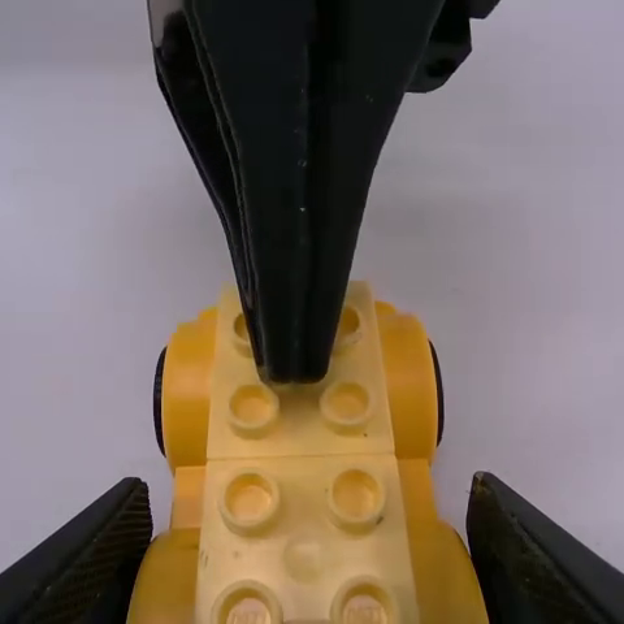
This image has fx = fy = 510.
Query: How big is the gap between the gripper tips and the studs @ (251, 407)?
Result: 2.3 cm
